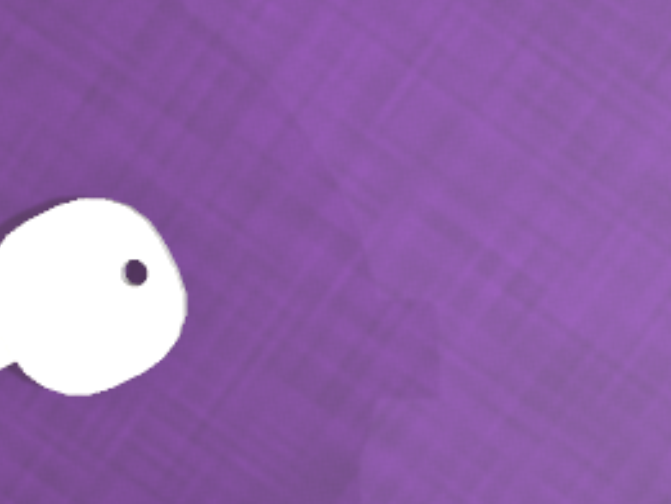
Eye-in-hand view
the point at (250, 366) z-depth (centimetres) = 15.7
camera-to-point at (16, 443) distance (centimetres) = 15.8
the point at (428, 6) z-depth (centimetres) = 15.3
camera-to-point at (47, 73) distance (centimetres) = 15.4
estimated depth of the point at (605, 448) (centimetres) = 15.7
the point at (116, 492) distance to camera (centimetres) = 15.8
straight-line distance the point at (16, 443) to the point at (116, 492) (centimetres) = 1.7
